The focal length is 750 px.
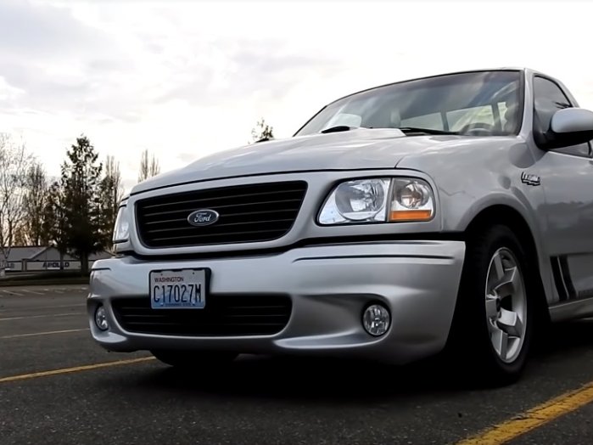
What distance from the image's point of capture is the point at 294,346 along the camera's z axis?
3.01 meters

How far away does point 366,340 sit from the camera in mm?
2928

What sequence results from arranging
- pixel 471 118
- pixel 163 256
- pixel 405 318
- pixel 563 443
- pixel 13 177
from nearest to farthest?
pixel 563 443 → pixel 405 318 → pixel 163 256 → pixel 471 118 → pixel 13 177

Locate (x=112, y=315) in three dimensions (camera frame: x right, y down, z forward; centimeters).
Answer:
(-88, 44, 359)

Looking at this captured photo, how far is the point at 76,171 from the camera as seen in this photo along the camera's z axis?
45.1 meters

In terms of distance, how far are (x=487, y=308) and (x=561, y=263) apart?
0.93m

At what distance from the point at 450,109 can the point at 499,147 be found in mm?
721

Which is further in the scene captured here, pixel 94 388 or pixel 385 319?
pixel 94 388

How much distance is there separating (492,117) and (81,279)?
3447 centimetres

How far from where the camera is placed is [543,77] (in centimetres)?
476

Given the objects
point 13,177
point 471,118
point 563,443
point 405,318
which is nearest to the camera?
point 563,443

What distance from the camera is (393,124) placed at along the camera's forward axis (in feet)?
14.4

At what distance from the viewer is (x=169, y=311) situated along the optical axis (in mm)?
3311

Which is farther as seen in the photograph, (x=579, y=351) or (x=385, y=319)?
(x=579, y=351)

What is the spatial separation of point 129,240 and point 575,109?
249 cm

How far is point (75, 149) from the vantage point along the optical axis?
45.1 m

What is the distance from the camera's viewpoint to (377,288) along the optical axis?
9.42 feet

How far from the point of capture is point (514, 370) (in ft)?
11.0

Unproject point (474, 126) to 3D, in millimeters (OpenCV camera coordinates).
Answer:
(970, -524, 4083)

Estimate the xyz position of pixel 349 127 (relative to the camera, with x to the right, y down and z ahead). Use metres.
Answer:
(0.31, -0.56, 4.41)

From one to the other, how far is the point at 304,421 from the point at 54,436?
2.96ft

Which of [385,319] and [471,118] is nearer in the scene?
[385,319]

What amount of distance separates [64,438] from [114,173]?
176 ft
